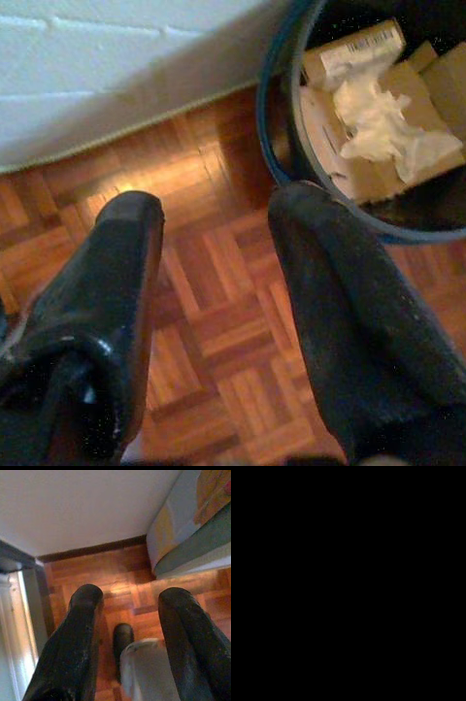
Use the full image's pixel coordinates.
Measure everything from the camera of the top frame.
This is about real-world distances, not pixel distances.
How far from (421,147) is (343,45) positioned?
16.6 cm

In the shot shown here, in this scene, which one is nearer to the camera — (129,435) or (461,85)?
(129,435)

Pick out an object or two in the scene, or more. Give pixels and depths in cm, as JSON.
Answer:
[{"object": "parquet floor", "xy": [205, 331], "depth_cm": 67.5}, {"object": "round dark bin", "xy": [291, 87], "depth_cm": 37.8}]

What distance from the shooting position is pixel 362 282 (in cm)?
6.1

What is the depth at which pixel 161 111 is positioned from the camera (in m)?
0.585

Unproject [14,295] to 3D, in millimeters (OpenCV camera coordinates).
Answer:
(-359, 103, 623)

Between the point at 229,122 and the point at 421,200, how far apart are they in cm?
31.4

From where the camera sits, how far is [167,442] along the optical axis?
2.272ft

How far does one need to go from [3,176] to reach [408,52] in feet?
2.059

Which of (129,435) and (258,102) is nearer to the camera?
(129,435)

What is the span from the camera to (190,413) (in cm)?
68.7

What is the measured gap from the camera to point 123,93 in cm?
44.9

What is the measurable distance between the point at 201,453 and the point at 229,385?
0.437 feet

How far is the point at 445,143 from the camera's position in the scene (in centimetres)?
50.3

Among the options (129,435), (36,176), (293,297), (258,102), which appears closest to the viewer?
(129,435)

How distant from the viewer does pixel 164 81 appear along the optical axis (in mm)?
460

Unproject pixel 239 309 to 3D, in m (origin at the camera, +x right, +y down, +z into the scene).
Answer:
(0.011, 0.134, 0.680)

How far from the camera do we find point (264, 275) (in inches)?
26.85
